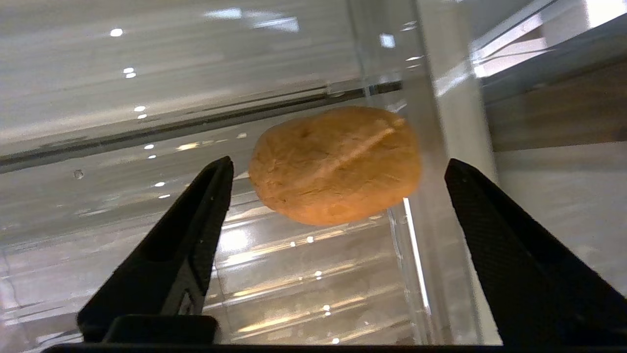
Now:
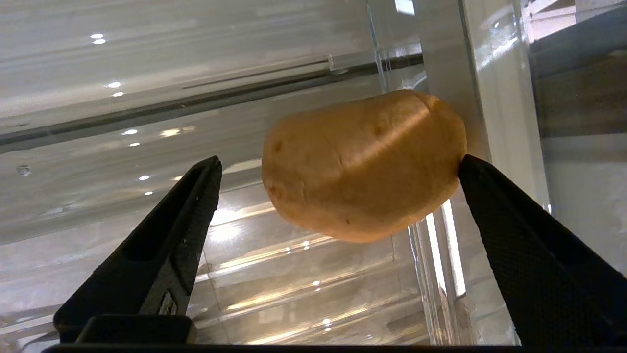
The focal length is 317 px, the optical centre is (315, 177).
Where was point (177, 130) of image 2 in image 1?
[198, 143]
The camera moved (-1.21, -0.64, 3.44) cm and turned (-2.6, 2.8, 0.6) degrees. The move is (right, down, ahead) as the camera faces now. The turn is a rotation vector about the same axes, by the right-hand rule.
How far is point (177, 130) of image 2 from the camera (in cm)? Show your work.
Match in image 1: (198, 143)
Lens distortion: small
Without the rotation = (198, 143) rotated by (2.6, -2.8, -0.6) degrees = (179, 129)
Parallax in x = 179 - 177 = 2 px, too small to triangulate
Depth by eye ≈ 19.0 cm
